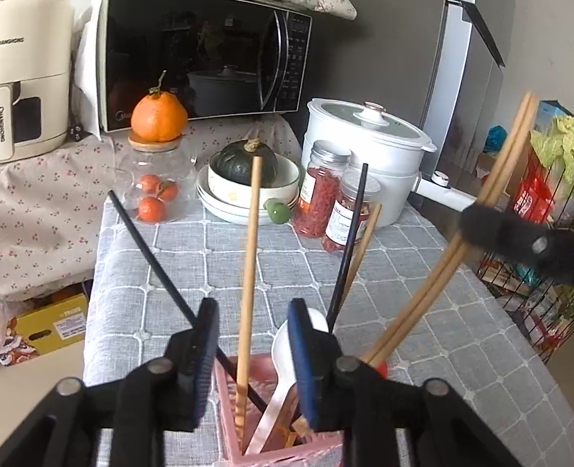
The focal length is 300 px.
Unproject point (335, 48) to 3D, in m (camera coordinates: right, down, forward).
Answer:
(0.148, -0.512, 0.731)

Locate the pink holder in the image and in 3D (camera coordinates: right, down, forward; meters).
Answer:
(281, 457), at (0.001, 0.125, 0.137)

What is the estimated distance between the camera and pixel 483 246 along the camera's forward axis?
0.104 m

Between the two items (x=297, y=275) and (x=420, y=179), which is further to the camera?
(x=420, y=179)

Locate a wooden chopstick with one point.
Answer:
(248, 296)

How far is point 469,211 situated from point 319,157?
1.042 ft

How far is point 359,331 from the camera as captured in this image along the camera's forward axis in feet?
1.142

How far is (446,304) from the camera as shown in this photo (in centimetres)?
41.3

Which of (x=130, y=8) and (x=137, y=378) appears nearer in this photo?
(x=137, y=378)

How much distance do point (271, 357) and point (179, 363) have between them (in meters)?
0.124

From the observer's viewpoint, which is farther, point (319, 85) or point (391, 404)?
point (319, 85)

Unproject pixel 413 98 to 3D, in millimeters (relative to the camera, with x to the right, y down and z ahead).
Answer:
(316, -323, 641)

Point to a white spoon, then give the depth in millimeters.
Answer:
(281,390), 182 millimeters

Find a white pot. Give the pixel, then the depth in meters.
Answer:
(369, 148), 0.437 meters

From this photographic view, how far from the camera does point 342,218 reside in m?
0.424

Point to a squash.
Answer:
(248, 168)

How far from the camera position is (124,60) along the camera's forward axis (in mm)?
366

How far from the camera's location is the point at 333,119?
1.453 feet

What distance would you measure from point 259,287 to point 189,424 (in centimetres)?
31.1

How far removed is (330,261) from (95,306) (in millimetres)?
330

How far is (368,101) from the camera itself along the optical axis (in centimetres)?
73.0

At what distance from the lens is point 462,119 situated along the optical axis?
67.8 cm
